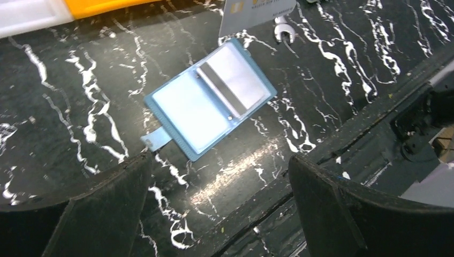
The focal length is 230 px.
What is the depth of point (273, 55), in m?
0.35
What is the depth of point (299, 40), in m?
0.37
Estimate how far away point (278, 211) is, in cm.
33.0
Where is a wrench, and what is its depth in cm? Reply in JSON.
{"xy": [282, 28], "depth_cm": 35.7}
